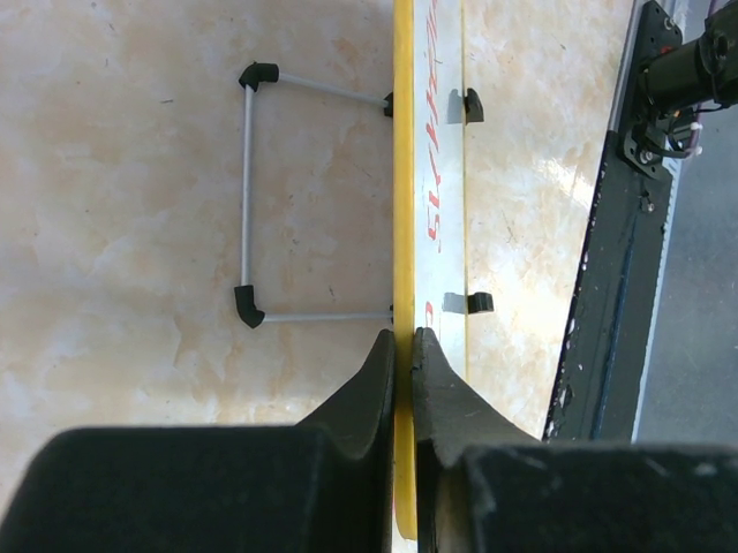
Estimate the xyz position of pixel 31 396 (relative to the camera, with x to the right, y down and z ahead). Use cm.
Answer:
(-16.0, 5.7, 24.7)

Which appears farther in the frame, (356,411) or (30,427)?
(30,427)

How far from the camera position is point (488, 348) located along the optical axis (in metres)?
0.393

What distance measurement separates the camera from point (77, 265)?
0.259 m

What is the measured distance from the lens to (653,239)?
1.691 ft

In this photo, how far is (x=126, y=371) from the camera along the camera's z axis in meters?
0.267

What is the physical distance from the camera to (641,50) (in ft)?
1.694

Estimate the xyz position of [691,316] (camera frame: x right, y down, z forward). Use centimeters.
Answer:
(37.2, 4.6, 54.6)

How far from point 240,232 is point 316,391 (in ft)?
0.357

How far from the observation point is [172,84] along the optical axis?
28.5 cm

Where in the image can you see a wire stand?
[247,207]

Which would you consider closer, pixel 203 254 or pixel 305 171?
pixel 203 254

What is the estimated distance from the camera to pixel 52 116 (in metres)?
0.257

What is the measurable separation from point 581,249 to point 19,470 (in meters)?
0.439

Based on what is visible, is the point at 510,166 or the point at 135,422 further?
the point at 510,166

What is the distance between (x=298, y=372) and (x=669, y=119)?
0.484m

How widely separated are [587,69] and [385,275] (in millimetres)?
318

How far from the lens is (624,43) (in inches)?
20.24
